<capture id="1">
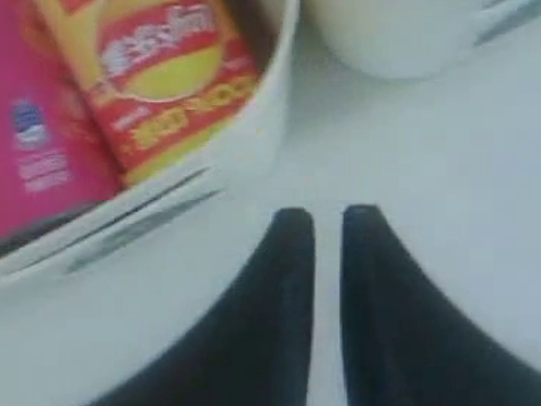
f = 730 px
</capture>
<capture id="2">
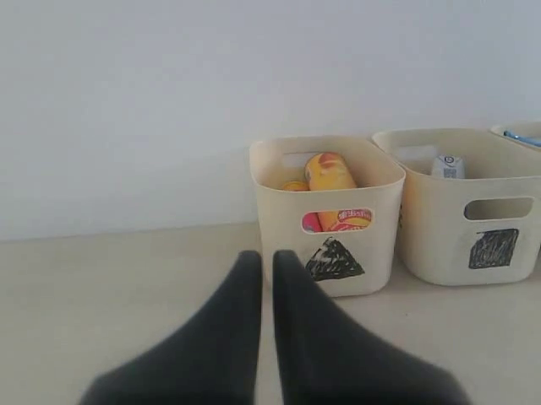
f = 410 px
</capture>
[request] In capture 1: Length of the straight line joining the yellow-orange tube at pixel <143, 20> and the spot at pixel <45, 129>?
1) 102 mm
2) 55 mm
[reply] 2
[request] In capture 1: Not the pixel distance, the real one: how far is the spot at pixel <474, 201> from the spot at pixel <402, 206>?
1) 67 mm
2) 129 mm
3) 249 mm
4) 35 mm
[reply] 4
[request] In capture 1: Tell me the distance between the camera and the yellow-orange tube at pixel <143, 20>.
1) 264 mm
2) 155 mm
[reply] 1
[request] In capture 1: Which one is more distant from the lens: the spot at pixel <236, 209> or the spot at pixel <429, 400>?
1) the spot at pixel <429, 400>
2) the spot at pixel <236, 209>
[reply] 2
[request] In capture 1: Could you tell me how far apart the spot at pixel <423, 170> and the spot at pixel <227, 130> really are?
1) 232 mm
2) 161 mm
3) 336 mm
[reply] 2
